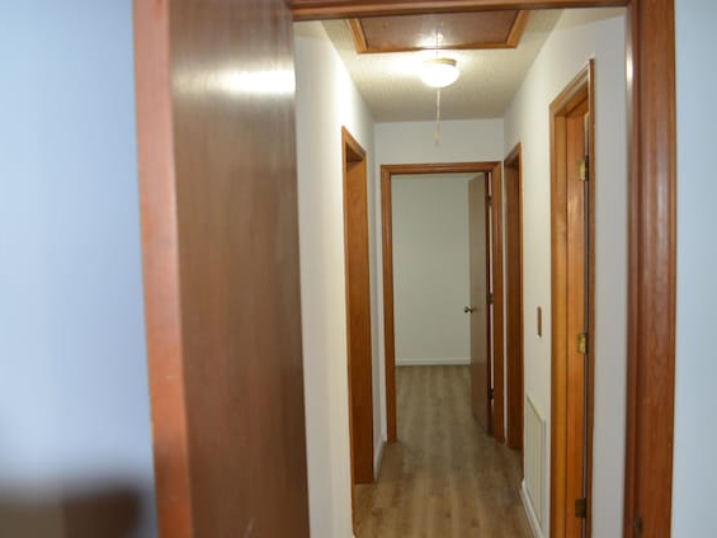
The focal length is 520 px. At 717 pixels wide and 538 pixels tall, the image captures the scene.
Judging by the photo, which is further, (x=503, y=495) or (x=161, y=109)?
(x=503, y=495)

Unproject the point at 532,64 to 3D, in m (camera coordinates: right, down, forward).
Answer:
(0.91, -1.07, 2.69)

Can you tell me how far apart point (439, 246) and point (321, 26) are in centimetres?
441

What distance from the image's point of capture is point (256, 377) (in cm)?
80

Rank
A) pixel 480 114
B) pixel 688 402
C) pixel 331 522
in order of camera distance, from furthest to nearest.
pixel 480 114, pixel 331 522, pixel 688 402

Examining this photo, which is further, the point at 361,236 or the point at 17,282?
the point at 361,236

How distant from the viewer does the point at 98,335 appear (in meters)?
0.73

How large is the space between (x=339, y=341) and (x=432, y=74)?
1386 millimetres

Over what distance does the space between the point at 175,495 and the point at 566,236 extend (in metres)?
2.06

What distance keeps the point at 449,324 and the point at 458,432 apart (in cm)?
221

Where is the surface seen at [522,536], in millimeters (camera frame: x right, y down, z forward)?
(875, 1427, 2760)

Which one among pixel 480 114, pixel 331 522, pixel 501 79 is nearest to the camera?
pixel 331 522

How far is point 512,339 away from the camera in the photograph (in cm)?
388

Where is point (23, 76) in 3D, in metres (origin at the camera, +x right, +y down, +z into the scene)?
(-0.46, -0.26, 0.73)

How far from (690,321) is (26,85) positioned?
1.27 m

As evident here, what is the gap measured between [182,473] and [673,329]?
3.25ft

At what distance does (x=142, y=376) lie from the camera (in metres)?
0.74

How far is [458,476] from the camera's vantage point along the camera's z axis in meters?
3.49

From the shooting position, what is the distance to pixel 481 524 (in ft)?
9.52

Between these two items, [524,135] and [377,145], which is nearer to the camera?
[524,135]

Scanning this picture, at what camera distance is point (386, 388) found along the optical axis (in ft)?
13.4

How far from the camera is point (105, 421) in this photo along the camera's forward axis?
0.74m

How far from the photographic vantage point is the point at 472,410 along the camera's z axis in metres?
4.73
